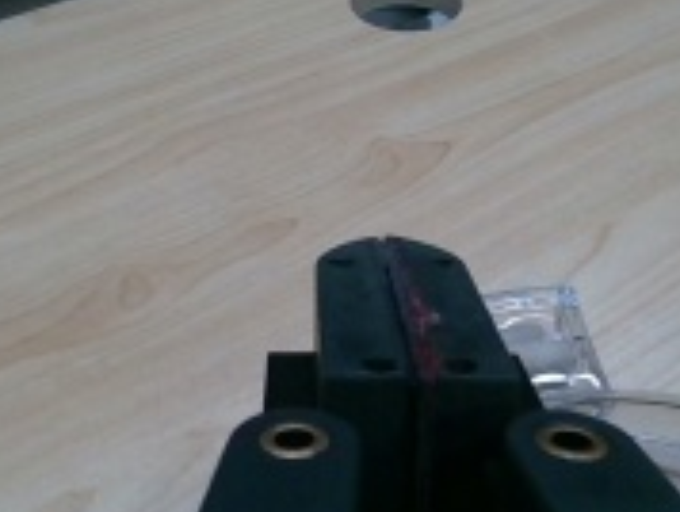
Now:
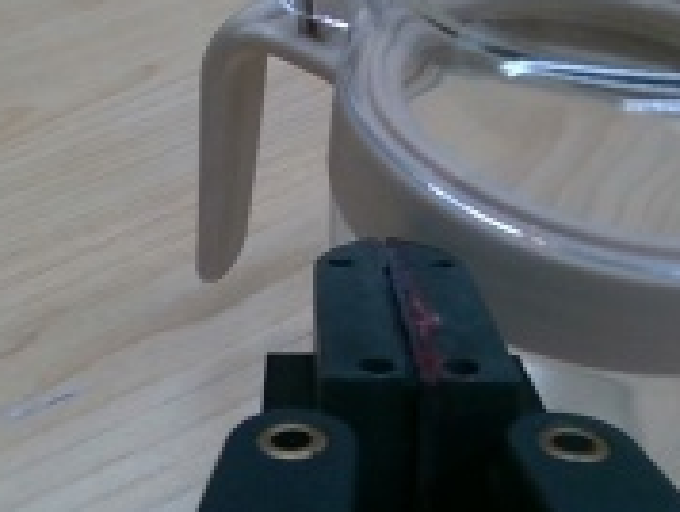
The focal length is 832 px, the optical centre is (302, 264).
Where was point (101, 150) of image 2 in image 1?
out of view
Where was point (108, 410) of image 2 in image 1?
out of view
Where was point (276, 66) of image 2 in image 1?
hidden
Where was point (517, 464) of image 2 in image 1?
on the gripper
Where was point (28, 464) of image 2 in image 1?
out of view
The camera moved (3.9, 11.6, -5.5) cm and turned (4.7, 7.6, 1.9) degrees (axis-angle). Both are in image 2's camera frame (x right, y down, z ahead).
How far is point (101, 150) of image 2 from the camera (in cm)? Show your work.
Match in image 1: out of view, so can't triangulate
Depth ~ 25.7 cm
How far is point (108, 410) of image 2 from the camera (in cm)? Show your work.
Match in image 1: out of view, so can't triangulate
Depth ~ 18.7 cm
